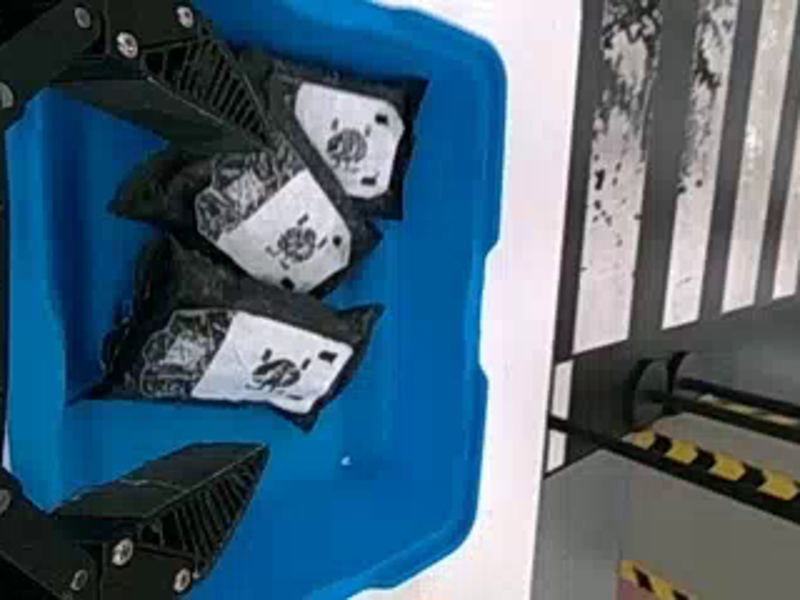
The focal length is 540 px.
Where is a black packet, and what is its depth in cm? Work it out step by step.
Location: (226, 338)
Opposite edges: (131, 316), (343, 385)
Apparent size = √((343 − 131)² + (385 − 316)²) = 223 px
Real size ≈ 10.9 cm
Distance from the camera = focal length × real size ÷ apparent size = 540 × 10.9 ÷ 223 = 26.4 cm
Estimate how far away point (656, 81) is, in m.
2.07
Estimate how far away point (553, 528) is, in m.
2.07
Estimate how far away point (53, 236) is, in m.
0.23
